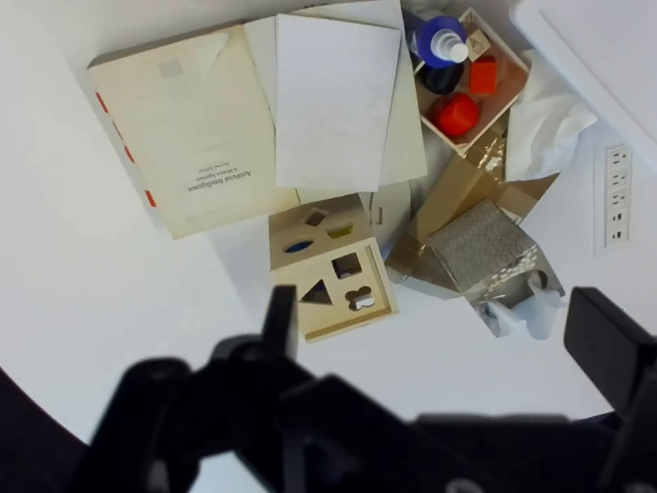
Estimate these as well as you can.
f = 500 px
Q: For this image, determine the depth of the point at <254, 55>. Tell me briefly.
A: It's about 0.584 m away.
Q: Taking 1 m as the threshold, is the point at <442, 50> beyond it from the camera?
A: No.
Q: Is it the point at <547, 341> or the point at <474, 96> that's farther from the camera? Tell me briefly.
A: The point at <547, 341> is further.
Q: How far is it from the point at <474, 96> over to the point at <547, 341>? Tell me briefly.
A: Somewhere around 0.542 m.
Q: What's the depth of the point at <475, 62> in this frame? Tell me briefly.
A: I'd say 0.640 m.
